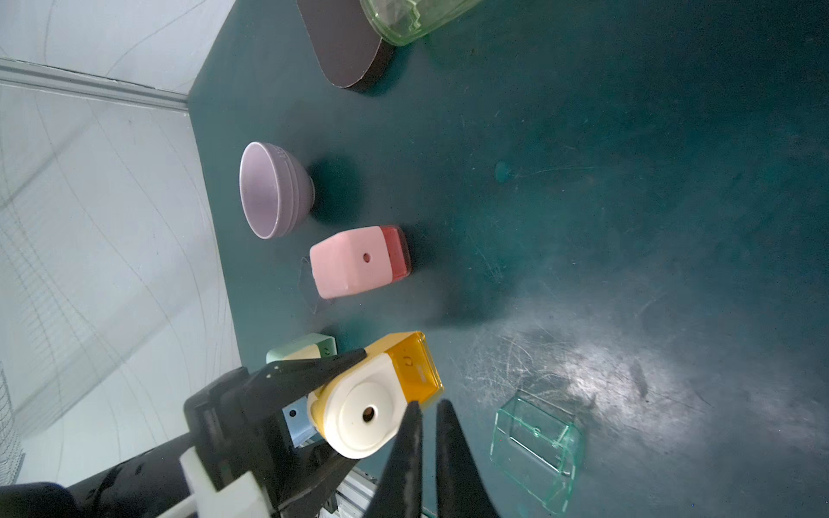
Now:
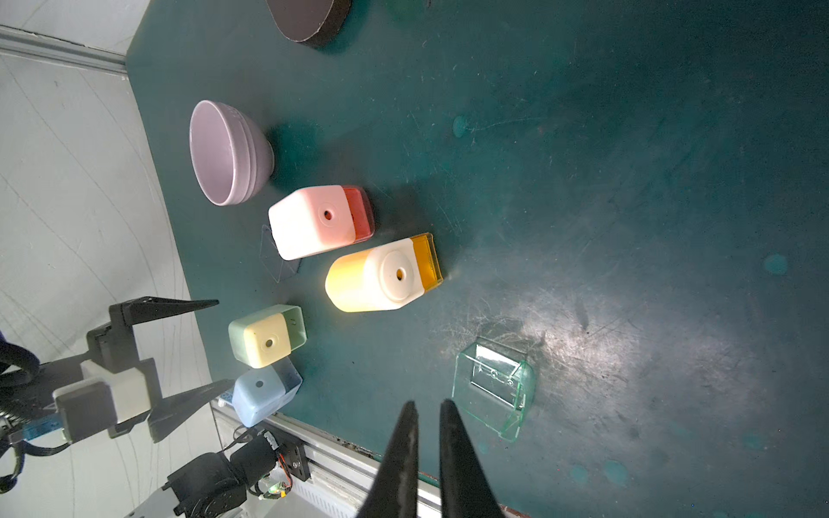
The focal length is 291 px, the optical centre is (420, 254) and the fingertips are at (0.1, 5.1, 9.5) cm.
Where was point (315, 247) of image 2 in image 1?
[352, 289]
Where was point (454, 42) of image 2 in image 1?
[497, 89]
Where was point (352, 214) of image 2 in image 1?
[389, 255]
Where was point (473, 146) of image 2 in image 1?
[516, 192]
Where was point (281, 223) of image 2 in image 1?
[321, 264]
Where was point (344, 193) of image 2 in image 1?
[382, 235]
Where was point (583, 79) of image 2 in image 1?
[641, 130]
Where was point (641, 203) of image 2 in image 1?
[712, 264]
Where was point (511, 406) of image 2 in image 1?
[555, 470]
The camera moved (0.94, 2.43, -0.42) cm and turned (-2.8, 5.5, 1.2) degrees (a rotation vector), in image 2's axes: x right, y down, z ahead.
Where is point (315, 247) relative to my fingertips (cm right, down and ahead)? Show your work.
Match in image 1: (352, 289)
Lens distortion: small, but non-square pixels can throw off triangulation
Estimated depth ≈ 25.8 cm
Right of the camera = (x − centre x) × depth / focal length = (315 − 420) × 25.8 / 291 = -9.3 cm
Down from the camera = (y − centre y) × depth / focal length = (247 − 254) × 25.8 / 291 = -0.6 cm
From the fingertips = (right, down, depth) − fingertips = (-9.3, -0.6, 25.8) − (0.1, 5.1, 9.5) = (-9.4, -5.7, 16.3) cm
If I closed now, would that point be between the fingertips? no
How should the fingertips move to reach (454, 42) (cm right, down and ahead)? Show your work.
Match in image 1: (497, 89)
Lens distortion: small, but non-square pixels can throw off triangulation
Estimated depth ≈ 23.4 cm
Right of the camera ≈ 2.7 cm
Down from the camera ≈ -15.9 cm
From the fingertips = (right, down, depth) − fingertips = (2.7, -15.9, 23.4) − (0.1, 5.1, 9.5) = (2.6, -21.0, 13.9) cm
If I closed now, would that point be between the fingertips? no
